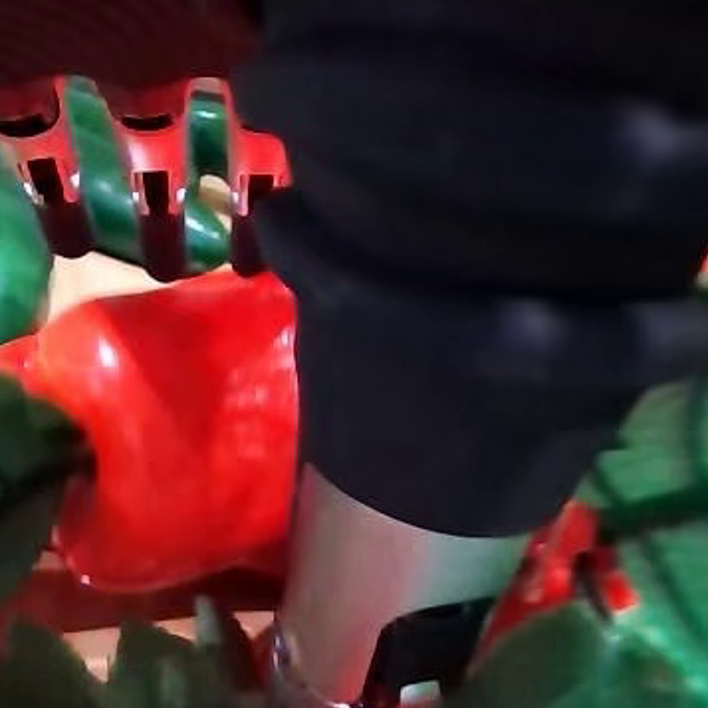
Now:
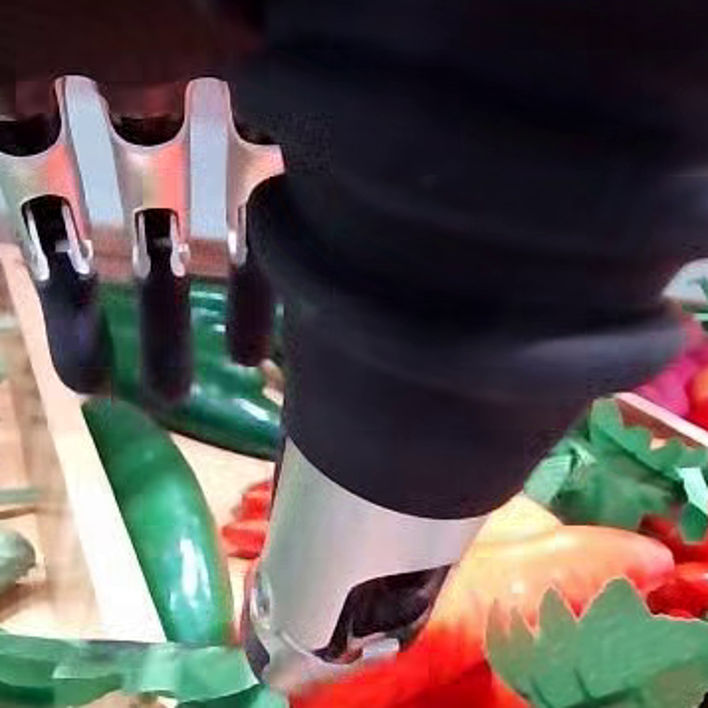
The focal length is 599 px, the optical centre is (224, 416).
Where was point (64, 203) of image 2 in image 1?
moved
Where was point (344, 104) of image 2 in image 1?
on the gripper
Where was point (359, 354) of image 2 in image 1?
on the gripper
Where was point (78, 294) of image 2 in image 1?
moved
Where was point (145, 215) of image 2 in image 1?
moved
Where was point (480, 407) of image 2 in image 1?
on the gripper
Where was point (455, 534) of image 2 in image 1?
on the gripper
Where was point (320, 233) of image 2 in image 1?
on the gripper
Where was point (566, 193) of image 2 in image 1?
on the gripper
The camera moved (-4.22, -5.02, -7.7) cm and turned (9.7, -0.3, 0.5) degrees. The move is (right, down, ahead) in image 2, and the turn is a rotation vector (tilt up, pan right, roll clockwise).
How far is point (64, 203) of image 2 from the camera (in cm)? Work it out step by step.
Match in image 1: it moved, so can't triangulate
Depth ≈ 13.5 cm
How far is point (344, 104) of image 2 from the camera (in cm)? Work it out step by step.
Match in image 1: it moves with the camera, so can't triangulate
Depth ≈ 5.0 cm
